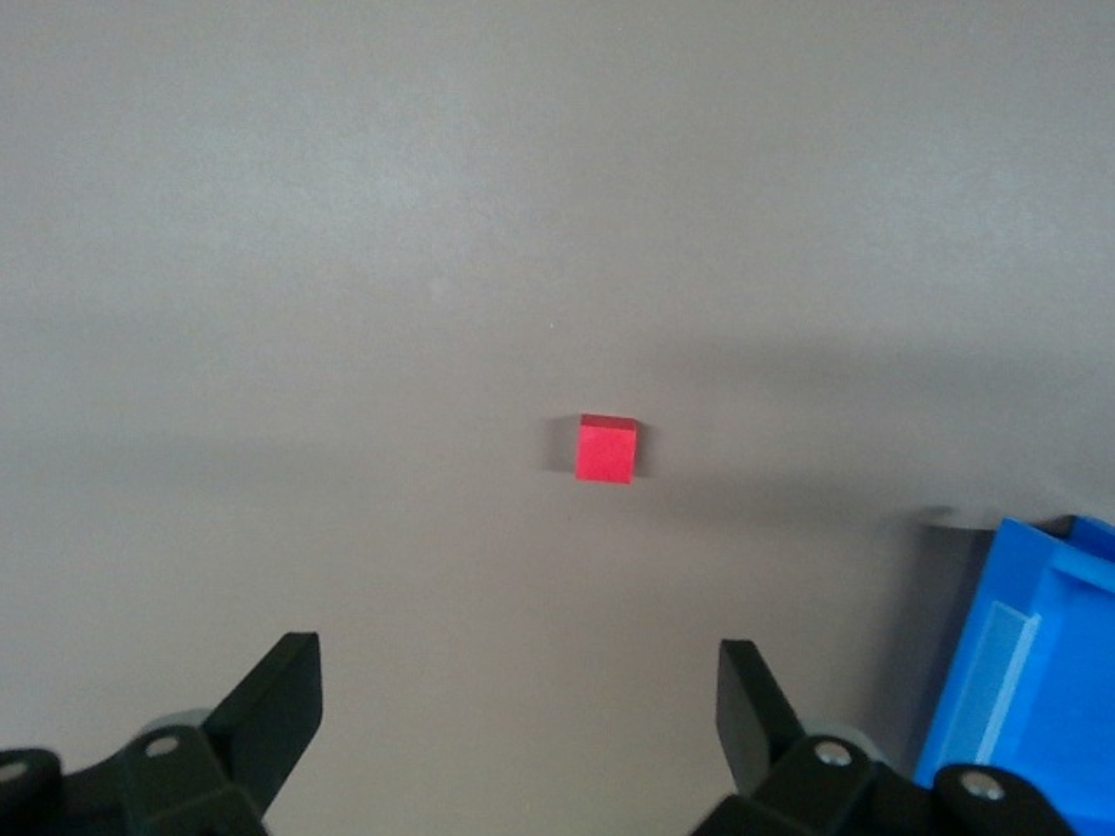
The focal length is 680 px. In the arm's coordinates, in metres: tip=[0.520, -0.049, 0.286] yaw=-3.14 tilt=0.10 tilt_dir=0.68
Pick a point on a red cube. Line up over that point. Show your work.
Red cube: pixel (605, 443)
Spot straight below the gripper: (576, 467)
Gap right in the picture ~ 0.018 m
Gap up in the picture ~ 0.015 m
Picture right, in the arm's axes = (cos(yaw), sin(yaw)) = (cos(-3.14), sin(-3.14)) = (-1.000, -0.002)
Picture up, in the arm's axes = (-sin(yaw), cos(yaw)) = (0.002, -1.000)
Move = gap right * picture right + gap up * picture up = 0.018 * (-1.000, -0.002) + 0.015 * (0.002, -1.000) = (-0.018, -0.015) m
Goal = tip + move = (0.520, -0.049) + (-0.018, -0.015) = (0.502, -0.064) m
Length of the move = sqrt((-0.018)**2 + (-0.015)**2) = 0.023 m
Lined up to begin with (within 0.02 m)? 0.023 >= 0.02, so no
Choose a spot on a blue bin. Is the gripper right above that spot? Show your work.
Blue bin: pixel (1028, 697)
Spot straight below the gripper: (576, 467)
Gap right in the picture ~ 0.264 m
Gap up in the picture ~ -0.134 m
Picture right, in the arm's axes = (cos(yaw), sin(yaw)) = (cos(-3.14), sin(-3.14)) = (-1.000, -0.002)
Picture up, in the arm's axes = (-sin(yaw), cos(yaw)) = (0.002, -1.000)
Move = gap right * picture right + gap up * picture up = 0.264 * (-1.000, -0.002) + (-0.134) * (0.002, -1.000) = (-0.264, 0.133) m
Goal = tip + move = (0.520, -0.049) + (-0.264, 0.133) = (0.256, 0.084) m
Length of the move = sqrt((-0.264)**2 + 0.133**2) = 0.296 m
Lined up (within 0.02 m)? 0.296 >= 0.02, so no
